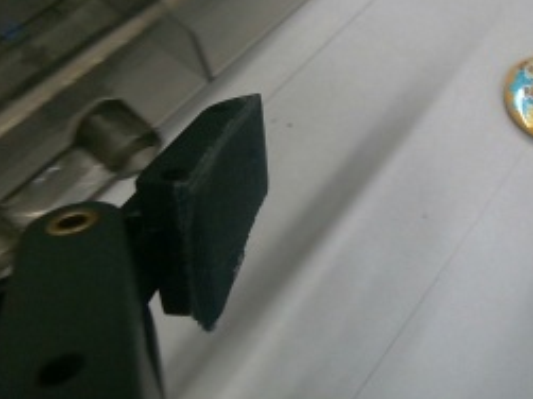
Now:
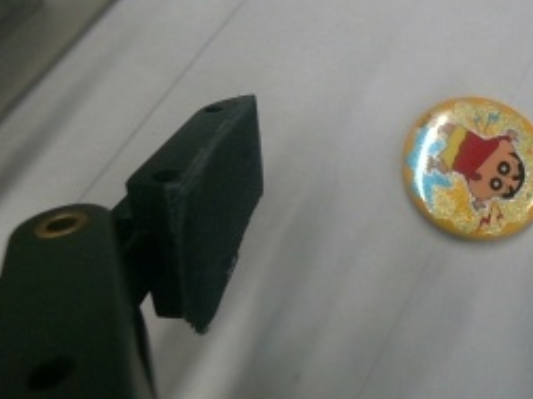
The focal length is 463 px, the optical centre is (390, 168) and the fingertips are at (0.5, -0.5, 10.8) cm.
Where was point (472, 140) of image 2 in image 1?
out of view
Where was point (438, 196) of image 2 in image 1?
[531, 112]
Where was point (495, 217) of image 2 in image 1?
out of view
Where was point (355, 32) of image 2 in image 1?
[474, 6]
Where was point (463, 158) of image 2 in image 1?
out of view
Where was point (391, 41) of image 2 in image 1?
[499, 14]
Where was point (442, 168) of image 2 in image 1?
out of view
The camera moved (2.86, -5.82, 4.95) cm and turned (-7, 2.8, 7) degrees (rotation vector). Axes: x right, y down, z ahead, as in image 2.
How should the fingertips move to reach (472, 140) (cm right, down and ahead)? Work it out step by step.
Match in image 1: out of view, so can't triangulate
Depth by eye ≈ 13.6 cm
Right of the camera = (x - centre x) * depth / focal length = (472 - 390) * 13.6 / 463 = 2.4 cm
Down from the camera = (y - centre y) * depth / focal length = (140 - 168) * 13.6 / 463 = -0.8 cm
Offset = (right, down, depth) - fingertips = (2.4, -0.8, 13.6) - (0.5, -0.5, 10.8) = (1.9, -0.3, 2.8) cm
Is that point where the fingertips would close? no
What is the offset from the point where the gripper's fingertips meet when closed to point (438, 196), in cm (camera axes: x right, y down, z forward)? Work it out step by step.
Match in image 1: (531, 112)
Lens distortion: small
With the camera's turn undone = (531, 112) rotated by (7, -2.8, -7) degrees = (498, 39)
Shift in y = 39 - 196 = -157 px
Pixels from centre = 39 - 168 = -129 px
Depth = (focal length * move down - pixels from centre * move ahead) / shift = (463 * (-5.82) - (-129) * 4.95) / (-157) = (-2694.66 - (-638.55)) / (-157) = -2056.11 / (-157) = 13.1 cm
Right of the camera = (x - centre x) * depth / focal length = (438 - 390) * 13.1 / 463 = 1.4 cm
Down from the camera = (y - centre y) * depth / focal length = (196 - 168) * 13.1 / 463 = 0.8 cm
Offset = (right, down, depth) - fingertips = (1.4, 0.8, 13.1) - (0.5, -0.5, 10.8) = (0.9, 1.3, 2.3) cm
Is that point where the fingertips would close? no
